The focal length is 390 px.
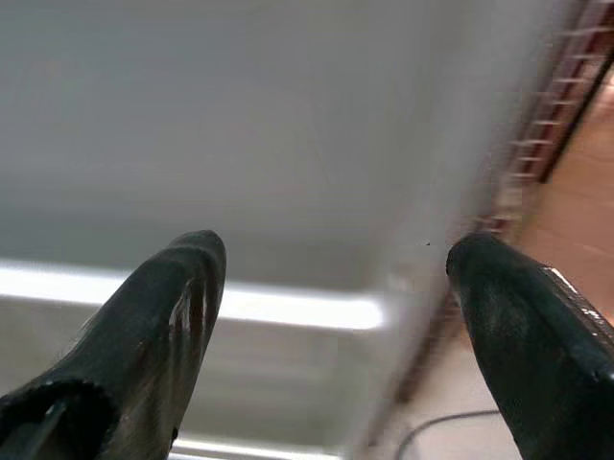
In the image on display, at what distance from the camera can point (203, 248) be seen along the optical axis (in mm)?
84

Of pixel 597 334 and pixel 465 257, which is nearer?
pixel 597 334

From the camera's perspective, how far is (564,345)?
60 millimetres

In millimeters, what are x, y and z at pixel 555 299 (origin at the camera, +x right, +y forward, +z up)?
(43, 67, -13)

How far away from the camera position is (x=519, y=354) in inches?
2.77

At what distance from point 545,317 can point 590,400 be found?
0.044 ft

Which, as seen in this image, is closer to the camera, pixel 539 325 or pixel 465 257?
pixel 539 325

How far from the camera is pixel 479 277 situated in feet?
0.281

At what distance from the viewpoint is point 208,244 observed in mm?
88

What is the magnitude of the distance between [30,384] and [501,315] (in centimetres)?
8.1

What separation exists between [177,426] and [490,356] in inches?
2.51

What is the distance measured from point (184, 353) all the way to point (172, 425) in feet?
0.043

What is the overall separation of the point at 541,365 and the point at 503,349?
0.011 m

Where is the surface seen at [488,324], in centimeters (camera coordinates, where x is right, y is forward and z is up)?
(3.8, 8.1, -2.1)

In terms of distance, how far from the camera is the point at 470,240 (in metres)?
0.097

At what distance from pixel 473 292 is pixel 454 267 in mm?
12

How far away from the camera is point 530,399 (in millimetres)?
68

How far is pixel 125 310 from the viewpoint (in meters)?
0.062

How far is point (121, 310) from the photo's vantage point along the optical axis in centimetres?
6.2

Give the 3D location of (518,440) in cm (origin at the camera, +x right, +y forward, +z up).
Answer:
(3.9, 7.1, -3.9)

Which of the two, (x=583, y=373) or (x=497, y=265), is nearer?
(x=583, y=373)
